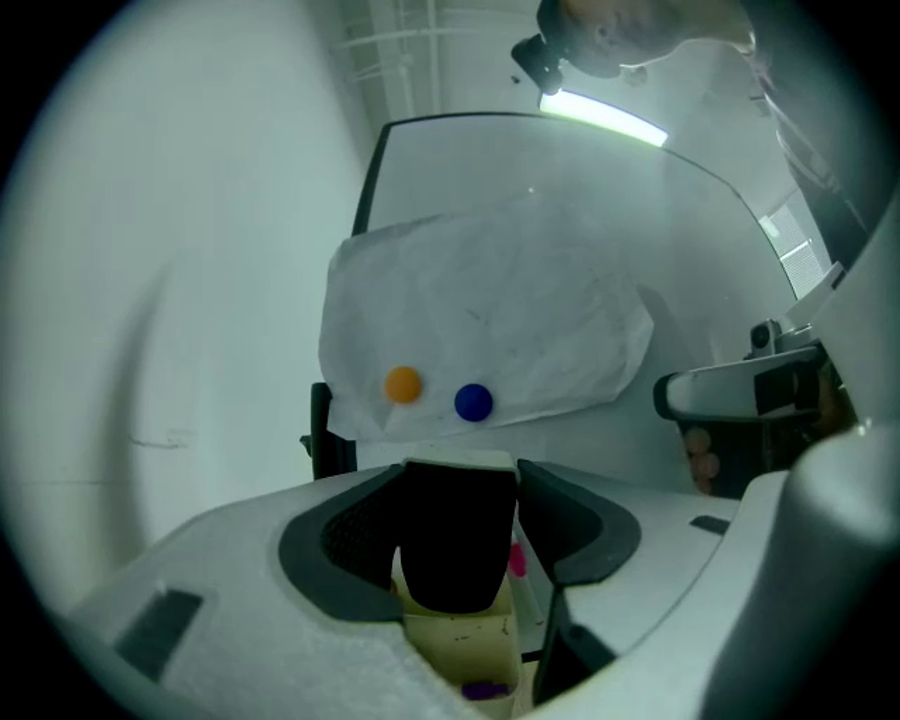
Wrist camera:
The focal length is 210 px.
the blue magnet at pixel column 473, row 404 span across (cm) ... 2.8
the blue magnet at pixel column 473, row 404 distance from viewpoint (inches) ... 6.3
